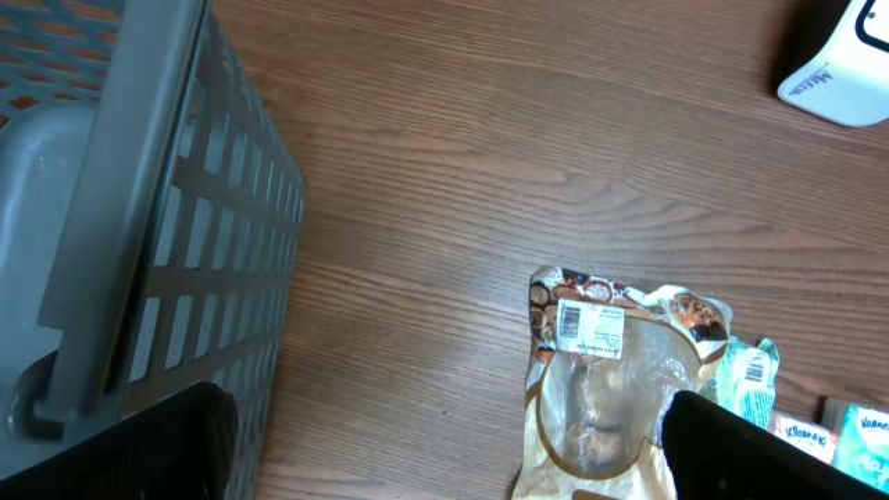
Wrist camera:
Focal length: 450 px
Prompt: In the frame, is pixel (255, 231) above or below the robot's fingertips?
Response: Above

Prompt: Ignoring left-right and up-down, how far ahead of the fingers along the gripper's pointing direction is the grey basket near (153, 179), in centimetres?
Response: 3 cm

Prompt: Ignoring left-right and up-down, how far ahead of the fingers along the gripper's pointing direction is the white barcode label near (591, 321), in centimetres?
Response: 21 cm

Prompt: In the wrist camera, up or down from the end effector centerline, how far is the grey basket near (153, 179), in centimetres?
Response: Up 4 cm

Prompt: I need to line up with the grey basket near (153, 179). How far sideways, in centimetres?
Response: Left 7 cm

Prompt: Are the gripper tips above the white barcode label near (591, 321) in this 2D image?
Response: No

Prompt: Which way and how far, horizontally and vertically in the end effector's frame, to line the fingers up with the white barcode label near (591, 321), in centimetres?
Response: Right 11 cm; down 13 cm

